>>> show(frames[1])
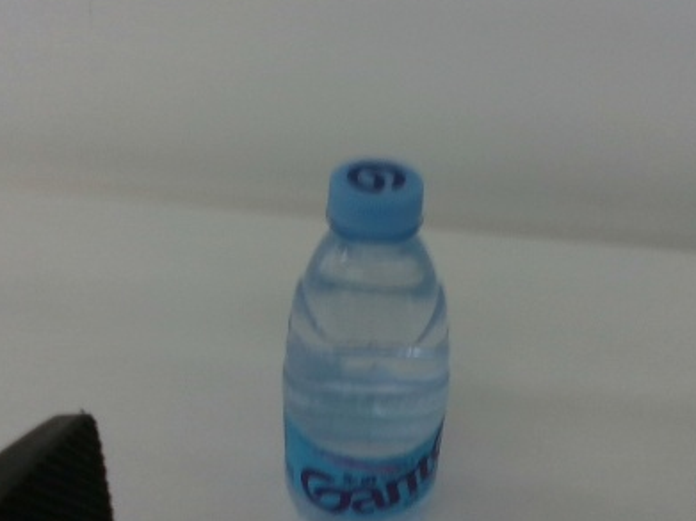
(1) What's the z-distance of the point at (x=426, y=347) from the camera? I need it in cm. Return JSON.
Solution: {"answer_cm": 27.6}
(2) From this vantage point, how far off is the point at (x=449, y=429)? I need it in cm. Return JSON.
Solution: {"answer_cm": 38.7}
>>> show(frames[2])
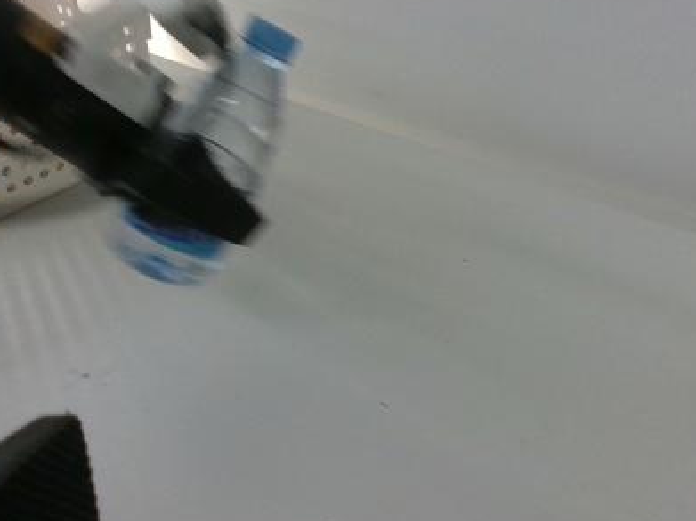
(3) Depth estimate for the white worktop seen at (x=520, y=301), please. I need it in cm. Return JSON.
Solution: {"answer_cm": 57.9}
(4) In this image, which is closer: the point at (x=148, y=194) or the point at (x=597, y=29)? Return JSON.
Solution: {"answer": "point at (x=148, y=194)"}
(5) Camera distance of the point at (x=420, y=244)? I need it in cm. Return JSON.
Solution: {"answer_cm": 63.6}
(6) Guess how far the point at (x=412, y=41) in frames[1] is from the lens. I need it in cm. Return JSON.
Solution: {"answer_cm": 52.9}
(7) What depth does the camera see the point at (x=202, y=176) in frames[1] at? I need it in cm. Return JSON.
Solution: {"answer_cm": 60.7}
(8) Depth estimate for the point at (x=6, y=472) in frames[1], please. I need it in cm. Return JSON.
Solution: {"answer_cm": 10.1}
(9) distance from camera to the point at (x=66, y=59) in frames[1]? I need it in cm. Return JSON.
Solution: {"answer_cm": 56.4}
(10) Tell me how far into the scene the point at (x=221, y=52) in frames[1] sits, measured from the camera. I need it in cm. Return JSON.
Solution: {"answer_cm": 55.0}
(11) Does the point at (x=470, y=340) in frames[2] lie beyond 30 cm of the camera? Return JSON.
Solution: {"answer": true}
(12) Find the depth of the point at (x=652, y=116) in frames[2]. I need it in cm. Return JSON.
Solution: {"answer_cm": 67.7}
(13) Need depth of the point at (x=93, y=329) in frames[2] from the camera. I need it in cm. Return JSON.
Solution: {"answer_cm": 56.2}
